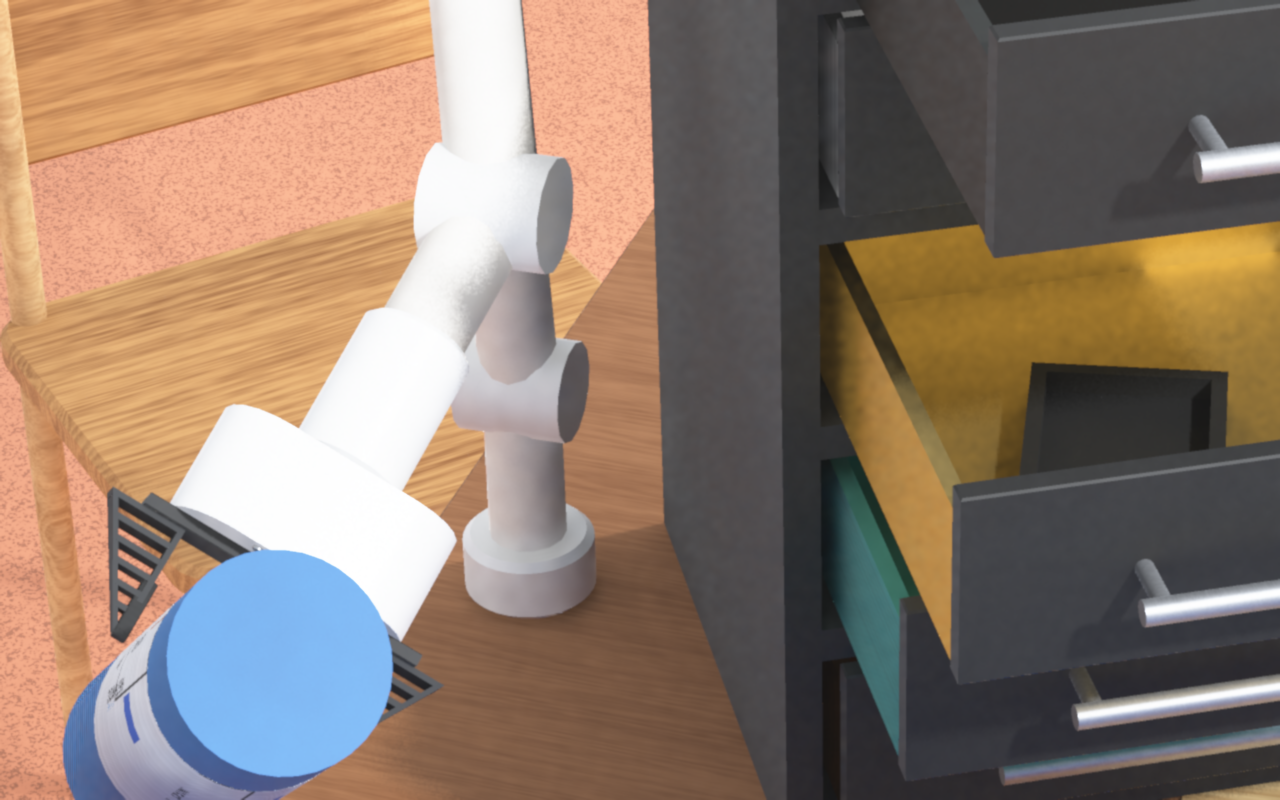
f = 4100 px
Need the closer of the bottle at (235, 688) and the surface at (475, 366) to the camera. The bottle at (235, 688), it seems.
Where along the depth axis is the surface at (670, 406), counting from the camera? That's 2.10 m.
What's the spatial distance between the surface at (549, 444) and the surface at (496, 350)? approx 0.07 m
Can you tell how far the surface at (761, 630) is from the camera? 1.93 m from the camera.
